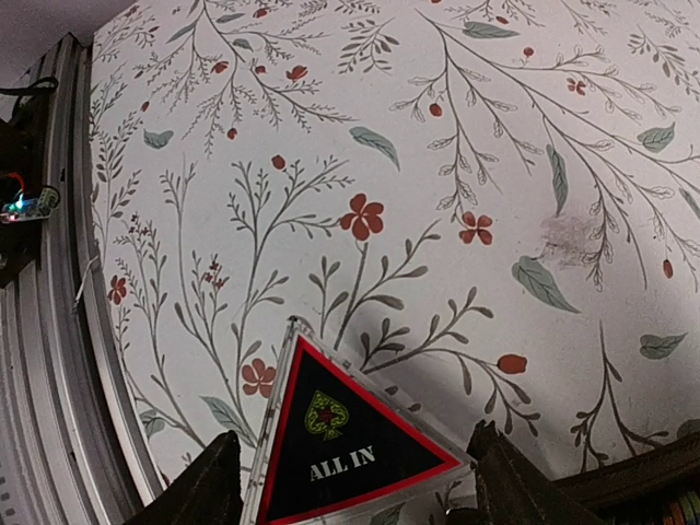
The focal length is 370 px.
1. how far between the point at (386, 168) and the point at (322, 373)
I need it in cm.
9.4 centimeters
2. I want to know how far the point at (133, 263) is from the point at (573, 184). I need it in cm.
21.1 centimeters
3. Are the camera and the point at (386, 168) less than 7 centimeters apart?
no
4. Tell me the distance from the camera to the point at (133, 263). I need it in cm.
16.7 centimeters
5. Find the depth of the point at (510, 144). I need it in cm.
15.0 centimeters
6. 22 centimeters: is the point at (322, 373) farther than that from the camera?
no
